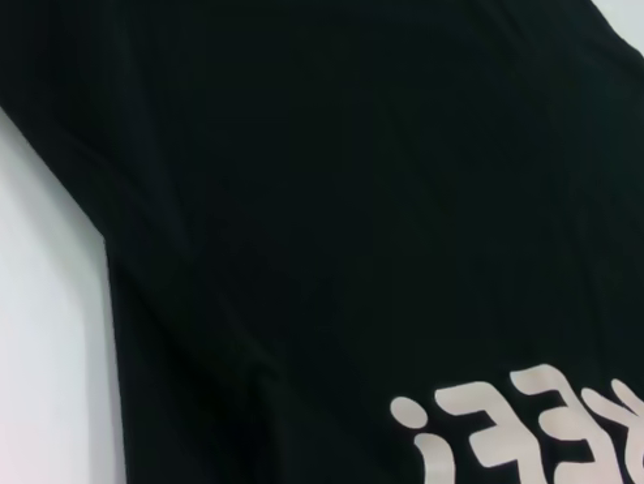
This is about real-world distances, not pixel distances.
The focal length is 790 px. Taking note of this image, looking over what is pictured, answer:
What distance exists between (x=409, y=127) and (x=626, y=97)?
0.218 metres

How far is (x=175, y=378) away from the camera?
0.236 meters

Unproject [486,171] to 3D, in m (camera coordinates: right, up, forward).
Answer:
(0.082, 0.035, 0.404)

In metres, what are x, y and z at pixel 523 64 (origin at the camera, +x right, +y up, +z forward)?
(0.123, 0.109, 0.496)

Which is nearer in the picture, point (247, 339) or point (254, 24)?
point (247, 339)

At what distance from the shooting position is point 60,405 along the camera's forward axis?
8.70 inches

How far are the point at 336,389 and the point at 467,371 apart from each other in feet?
0.208

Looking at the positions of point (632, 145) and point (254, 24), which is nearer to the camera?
point (254, 24)

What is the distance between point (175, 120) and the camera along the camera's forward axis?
31.2 cm

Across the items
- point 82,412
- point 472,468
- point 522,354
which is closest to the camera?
point 82,412

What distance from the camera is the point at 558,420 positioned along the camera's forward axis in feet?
1.041

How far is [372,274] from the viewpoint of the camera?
316 millimetres

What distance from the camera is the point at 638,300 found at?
15.77 inches

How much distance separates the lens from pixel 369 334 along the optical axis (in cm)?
29.6

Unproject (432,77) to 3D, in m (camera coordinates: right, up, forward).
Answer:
(0.059, 0.089, 0.433)

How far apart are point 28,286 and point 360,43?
0.241 meters

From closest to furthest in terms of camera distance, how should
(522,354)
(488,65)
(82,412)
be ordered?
(82,412) < (522,354) < (488,65)

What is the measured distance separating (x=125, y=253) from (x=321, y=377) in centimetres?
7.8

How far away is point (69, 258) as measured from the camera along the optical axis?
251 mm

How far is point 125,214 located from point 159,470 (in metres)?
0.087

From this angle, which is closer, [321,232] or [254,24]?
[321,232]

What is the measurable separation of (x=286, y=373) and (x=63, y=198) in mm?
95

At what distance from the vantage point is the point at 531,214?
0.401 meters
